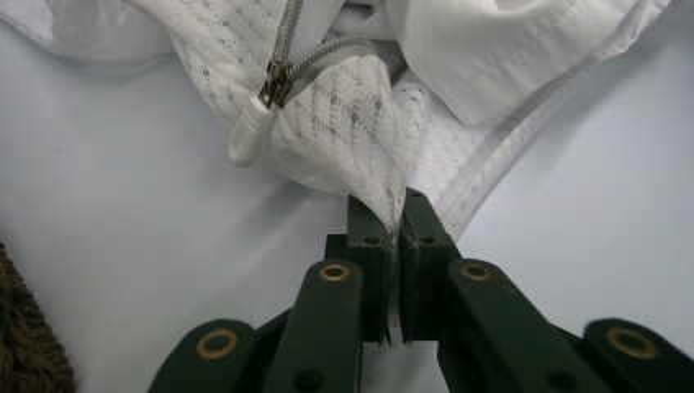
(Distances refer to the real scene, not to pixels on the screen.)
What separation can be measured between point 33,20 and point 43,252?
99mm

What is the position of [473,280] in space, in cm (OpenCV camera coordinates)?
(2.3, 1.5, 6.4)

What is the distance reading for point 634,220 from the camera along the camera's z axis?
0.124m

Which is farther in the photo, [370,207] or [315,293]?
[370,207]

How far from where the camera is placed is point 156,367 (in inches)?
3.64

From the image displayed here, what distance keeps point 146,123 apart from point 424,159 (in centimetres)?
10.4

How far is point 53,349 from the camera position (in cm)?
8.8

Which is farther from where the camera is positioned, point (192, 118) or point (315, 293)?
point (192, 118)

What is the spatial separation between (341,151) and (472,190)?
1.87 inches

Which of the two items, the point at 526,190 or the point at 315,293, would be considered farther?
the point at 526,190

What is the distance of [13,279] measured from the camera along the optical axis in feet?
0.307

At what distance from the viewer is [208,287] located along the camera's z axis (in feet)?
0.341

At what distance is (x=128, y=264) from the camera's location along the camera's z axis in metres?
0.106

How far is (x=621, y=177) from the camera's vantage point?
13.3cm

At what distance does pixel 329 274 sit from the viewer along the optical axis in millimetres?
68

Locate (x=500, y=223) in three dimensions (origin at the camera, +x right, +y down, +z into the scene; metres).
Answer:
(0.051, 0.009, 0.120)

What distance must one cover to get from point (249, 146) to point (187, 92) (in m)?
0.078

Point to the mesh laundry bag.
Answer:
[360,123]
